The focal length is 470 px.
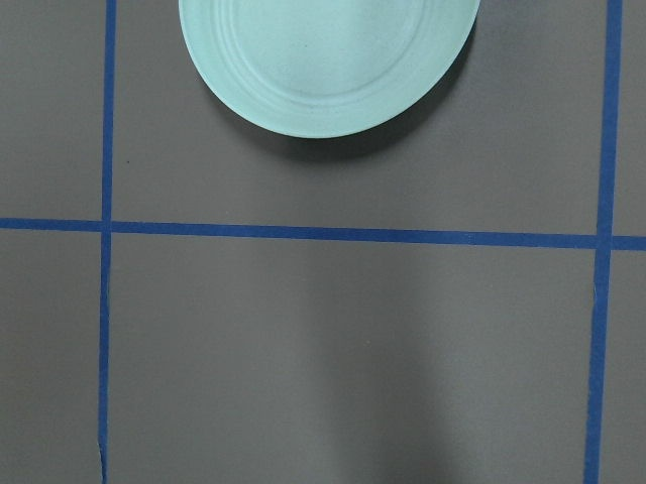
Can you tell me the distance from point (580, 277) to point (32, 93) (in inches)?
19.54

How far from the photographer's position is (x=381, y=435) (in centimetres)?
37.7

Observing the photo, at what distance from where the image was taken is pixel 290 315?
1.274 feet

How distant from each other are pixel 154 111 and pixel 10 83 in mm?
154

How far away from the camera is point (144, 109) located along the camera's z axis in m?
0.409

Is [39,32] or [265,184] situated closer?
[265,184]

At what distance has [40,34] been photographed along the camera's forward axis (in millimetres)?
427

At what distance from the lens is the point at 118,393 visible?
424 millimetres

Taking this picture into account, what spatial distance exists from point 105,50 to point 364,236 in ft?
0.935

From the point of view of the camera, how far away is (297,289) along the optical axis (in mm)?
386

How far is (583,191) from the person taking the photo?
1.113 ft

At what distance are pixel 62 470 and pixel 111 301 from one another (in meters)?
0.174

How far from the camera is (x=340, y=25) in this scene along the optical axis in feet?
1.202

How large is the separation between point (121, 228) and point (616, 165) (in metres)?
0.403

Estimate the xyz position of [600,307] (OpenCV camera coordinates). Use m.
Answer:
(0.203, 0.049, 0.340)

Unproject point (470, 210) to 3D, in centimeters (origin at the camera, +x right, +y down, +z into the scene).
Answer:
(11.3, -2.3, 35.6)

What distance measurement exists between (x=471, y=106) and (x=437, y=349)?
18.9 centimetres

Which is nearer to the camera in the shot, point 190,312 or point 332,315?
point 332,315

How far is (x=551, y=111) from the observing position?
34.2 cm

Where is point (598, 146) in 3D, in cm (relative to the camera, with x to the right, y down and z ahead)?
(19.9, -6.8, 33.6)
